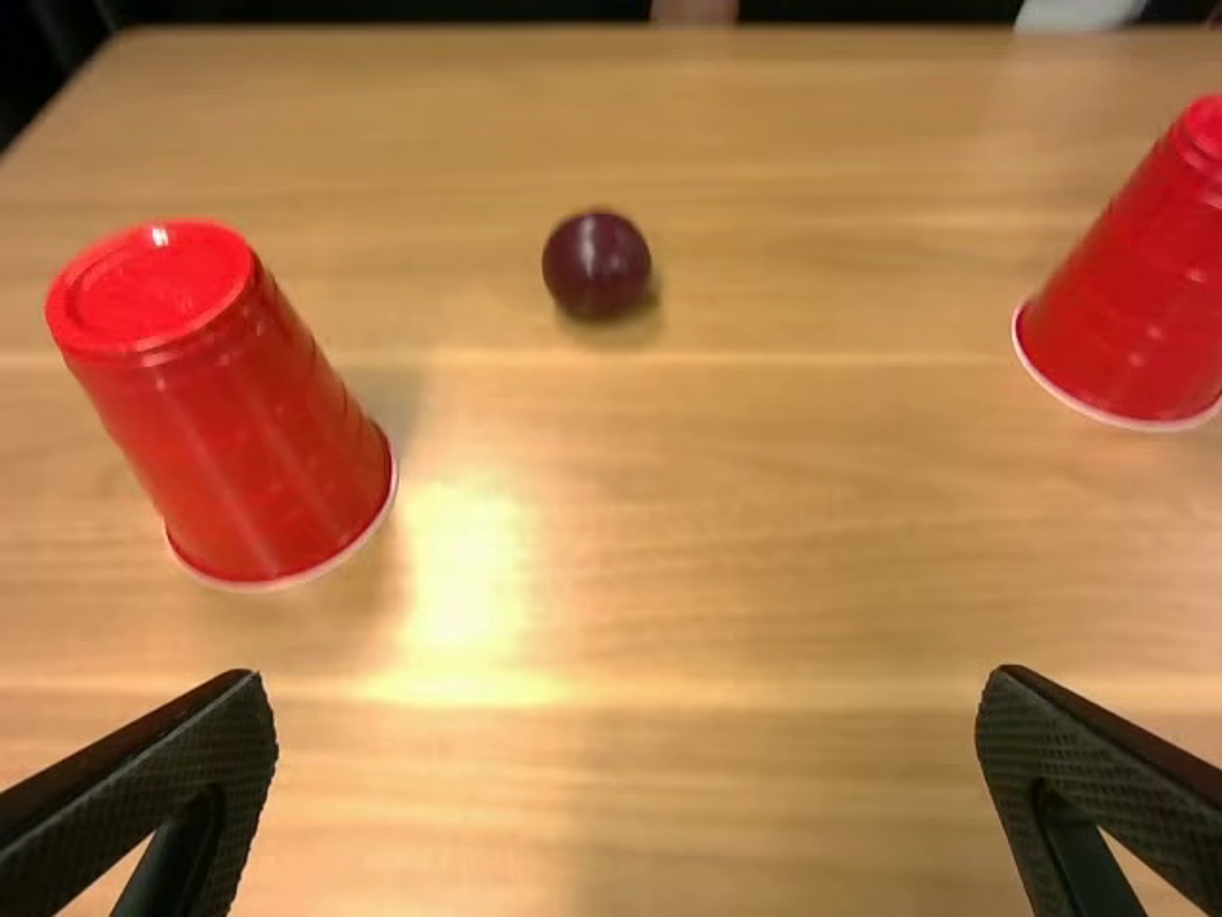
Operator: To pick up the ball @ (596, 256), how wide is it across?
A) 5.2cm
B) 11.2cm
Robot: A
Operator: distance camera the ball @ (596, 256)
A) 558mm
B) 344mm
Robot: B
